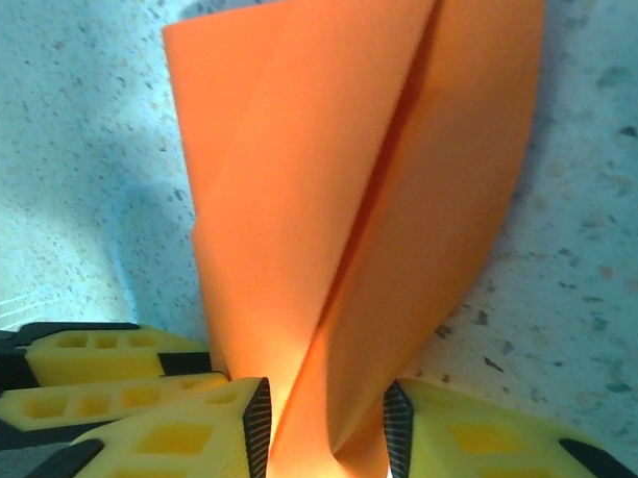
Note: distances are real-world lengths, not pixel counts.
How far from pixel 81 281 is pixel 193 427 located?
19.6 cm

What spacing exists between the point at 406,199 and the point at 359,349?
38mm

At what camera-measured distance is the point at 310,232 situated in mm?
95

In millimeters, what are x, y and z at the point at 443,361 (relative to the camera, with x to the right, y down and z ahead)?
(28, 27, 90)

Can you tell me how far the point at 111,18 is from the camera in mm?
138

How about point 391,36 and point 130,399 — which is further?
point 130,399

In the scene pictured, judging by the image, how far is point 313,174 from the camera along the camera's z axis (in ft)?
0.294

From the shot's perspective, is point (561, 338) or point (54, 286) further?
point (54, 286)

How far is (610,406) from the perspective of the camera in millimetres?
70

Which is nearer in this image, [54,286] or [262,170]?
[262,170]

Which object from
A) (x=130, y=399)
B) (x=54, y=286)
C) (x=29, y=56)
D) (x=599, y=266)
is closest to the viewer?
(x=599, y=266)

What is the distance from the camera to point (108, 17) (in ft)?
0.453

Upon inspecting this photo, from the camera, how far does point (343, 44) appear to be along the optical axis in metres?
0.077

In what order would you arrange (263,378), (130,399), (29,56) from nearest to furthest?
(263,378) < (130,399) < (29,56)

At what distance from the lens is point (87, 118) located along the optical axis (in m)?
0.169

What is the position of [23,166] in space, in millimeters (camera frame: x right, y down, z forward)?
(-175, -43, 241)

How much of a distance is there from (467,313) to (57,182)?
215 mm

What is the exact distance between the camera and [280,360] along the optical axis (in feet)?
0.374

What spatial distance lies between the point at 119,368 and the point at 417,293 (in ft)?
0.353

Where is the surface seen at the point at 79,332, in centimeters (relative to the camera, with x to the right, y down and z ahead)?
(-8.7, 3.4, 14.7)

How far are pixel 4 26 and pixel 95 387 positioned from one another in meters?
0.189

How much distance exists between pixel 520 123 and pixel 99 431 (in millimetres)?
85

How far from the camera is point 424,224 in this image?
0.078 m
